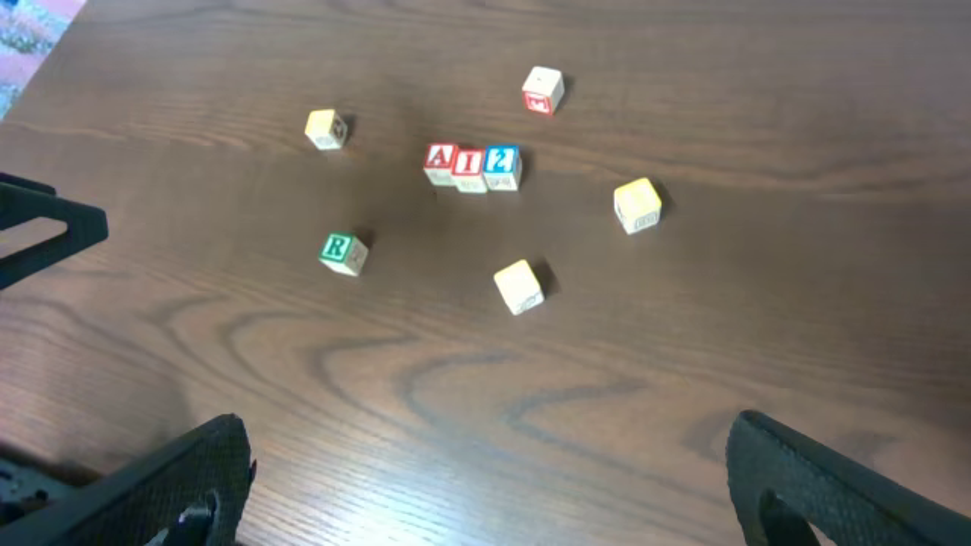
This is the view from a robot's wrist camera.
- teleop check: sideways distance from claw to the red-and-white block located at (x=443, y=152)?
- That's 0.039 meters left.
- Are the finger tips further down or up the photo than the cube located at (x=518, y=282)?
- The finger tips are further down in the photo.
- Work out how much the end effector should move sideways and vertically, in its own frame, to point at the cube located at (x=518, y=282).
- Go 0.028 meters right and 0.106 meters down.
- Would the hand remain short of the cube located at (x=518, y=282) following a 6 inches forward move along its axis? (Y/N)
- Y
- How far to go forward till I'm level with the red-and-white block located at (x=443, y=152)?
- Roughly 0.408 meters.
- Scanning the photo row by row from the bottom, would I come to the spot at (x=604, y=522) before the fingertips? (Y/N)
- Y.
